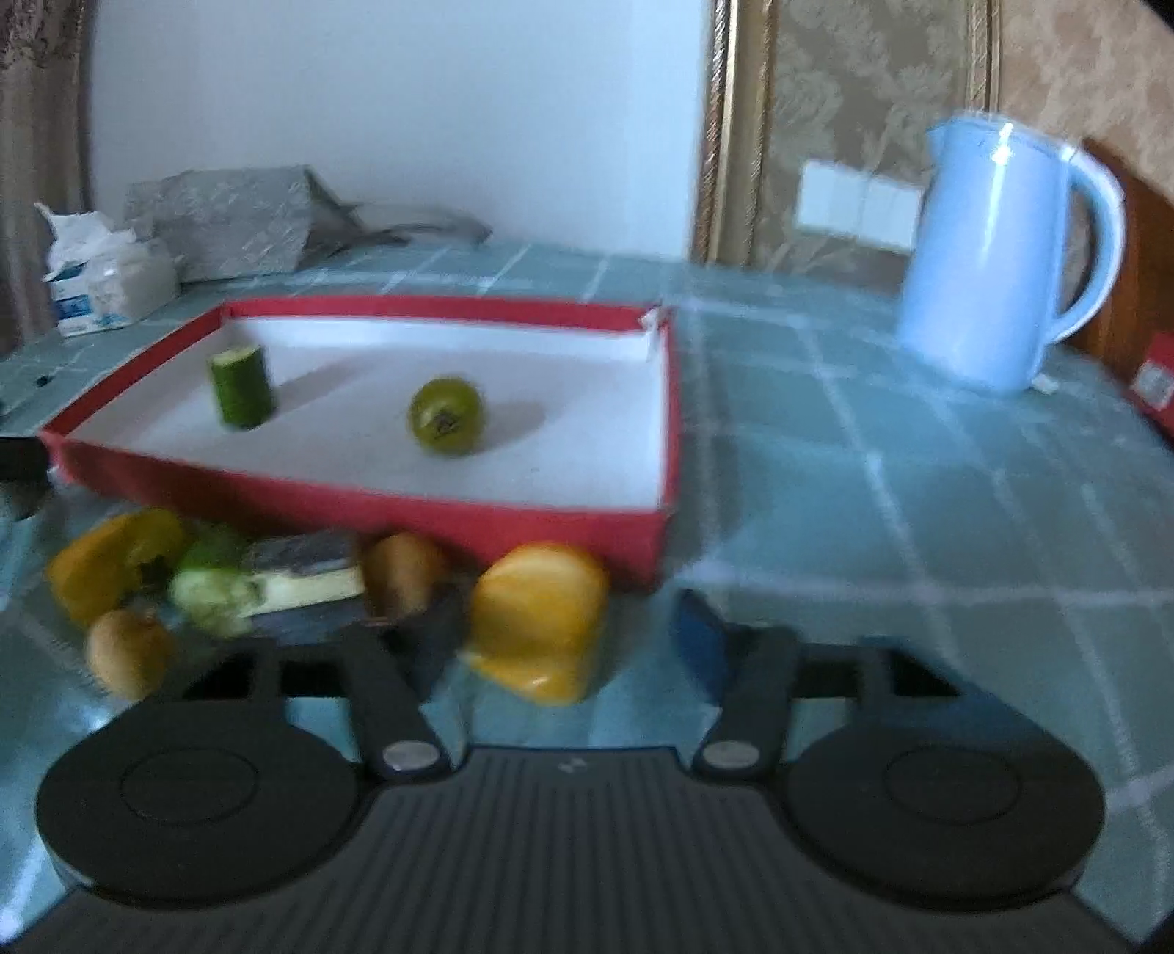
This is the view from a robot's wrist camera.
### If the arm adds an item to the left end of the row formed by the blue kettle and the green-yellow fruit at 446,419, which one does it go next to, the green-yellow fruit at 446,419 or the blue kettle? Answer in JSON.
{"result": "the green-yellow fruit"}

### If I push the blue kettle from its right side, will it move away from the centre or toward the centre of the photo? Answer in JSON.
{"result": "toward the centre"}

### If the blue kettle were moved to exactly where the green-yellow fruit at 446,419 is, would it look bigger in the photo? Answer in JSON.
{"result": "yes"}

